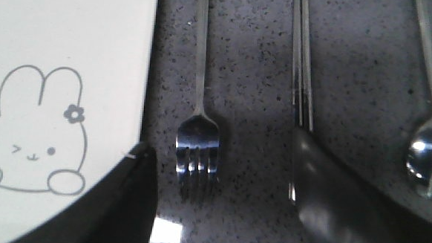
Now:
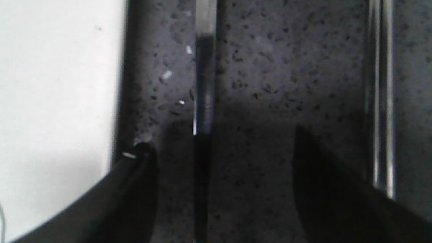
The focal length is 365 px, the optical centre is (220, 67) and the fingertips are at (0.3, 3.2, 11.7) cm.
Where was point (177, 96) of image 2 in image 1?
[186, 19]
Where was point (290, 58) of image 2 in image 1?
[251, 0]
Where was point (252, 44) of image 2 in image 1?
out of view
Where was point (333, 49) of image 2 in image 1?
out of view
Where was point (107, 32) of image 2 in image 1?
out of view
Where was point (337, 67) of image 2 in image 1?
[277, 6]
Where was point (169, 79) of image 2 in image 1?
[182, 10]
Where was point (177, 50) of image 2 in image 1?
out of view
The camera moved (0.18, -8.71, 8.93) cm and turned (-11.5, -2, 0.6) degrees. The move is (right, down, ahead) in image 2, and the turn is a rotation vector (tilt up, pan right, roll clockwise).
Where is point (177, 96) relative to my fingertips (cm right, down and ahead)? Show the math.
In image 1: (186, 19)
Lens distortion: small
Corrected for the turn = (186, 19) rotated by (11.5, 2, -0.6) degrees = (197, -58)
Parallax in y = -58 - 96 = -154 px
Pixels from centre = -58 - 67 = -125 px
Depth = (focal length × move down - pixels from centre × move ahead) / parallax = (365 × (-8.71) - (-125) × 8.93) / (-154) = (-3179.15 - (-1116.25)) / (-154) = -2062.9 / (-154) = 13.4 cm
Right of the camera = (x - centre x) × depth / focal length = (177 - 220) × 13.4 / 365 = -1.6 cm
Down from the camera = (y - centre y) × depth / focal length = (96 - 67) × 13.4 / 365 = 1.1 cm
From the fingertips = (right, down, depth) - fingertips = (-1.6, 1.1, 13.4) - (0.3, 3.2, 11.7) = (-1.9, -2.1, 1.7) cm
Is that point where the fingertips would close? no
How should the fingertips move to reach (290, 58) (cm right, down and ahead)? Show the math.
In image 1: (251, 0)
Lens distortion: small
Corrected for the turn = (251, 0) rotated by (11.5, 2, -0.6) degrees = (265, -81)
Parallax in y = -81 - 58 = -139 px
Pixels from centre = -81 - 67 = -148 px
Depth = (focal length × move down - pixels from centre × move ahead) / parallax = (365 × (-8.71) - (-148) × 8.93) / (-139) = (-3179.15 - (-1321.64)) / (-139) = -1857.51 / (-139) = 13.4 cm
Right of the camera = (x - centre x) × depth / focal length = (290 - 220) × 13.4 / 365 = 2.6 cm
Down from the camera = (y - centre y) × depth / focal length = (58 - 67) × 13.4 / 365 = -0.3 cm
From the fingertips = (right, down, depth) - fingertips = (2.6, -0.3, 13.4) - (0.3, 3.2, 11.7) = (2.3, -3.5, 1.7) cm
Is that point where the fingertips would close? no
